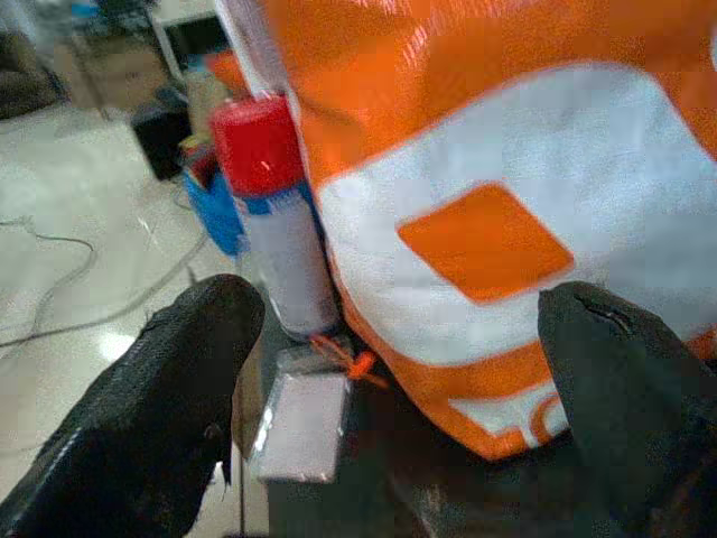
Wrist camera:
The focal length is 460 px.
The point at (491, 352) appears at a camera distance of 245mm.
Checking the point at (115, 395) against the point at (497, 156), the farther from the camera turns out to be the point at (497, 156).
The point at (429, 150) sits 192mm from the camera.
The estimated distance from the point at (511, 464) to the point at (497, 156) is 218mm.
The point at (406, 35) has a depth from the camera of 173mm.
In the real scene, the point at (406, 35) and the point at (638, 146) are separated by 108mm, point to point.
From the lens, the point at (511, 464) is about 307mm away.
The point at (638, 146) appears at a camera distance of 191mm.
